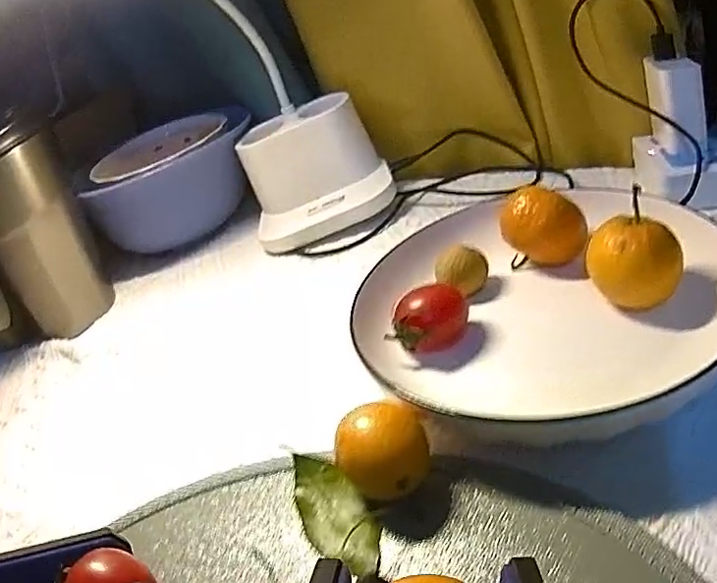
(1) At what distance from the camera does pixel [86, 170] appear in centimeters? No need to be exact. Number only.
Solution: 49
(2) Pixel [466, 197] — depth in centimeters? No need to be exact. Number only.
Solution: 42
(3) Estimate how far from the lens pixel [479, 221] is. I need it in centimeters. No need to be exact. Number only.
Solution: 32
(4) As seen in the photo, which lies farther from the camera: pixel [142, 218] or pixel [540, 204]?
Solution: pixel [142, 218]
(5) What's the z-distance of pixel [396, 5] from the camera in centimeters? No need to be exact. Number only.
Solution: 38
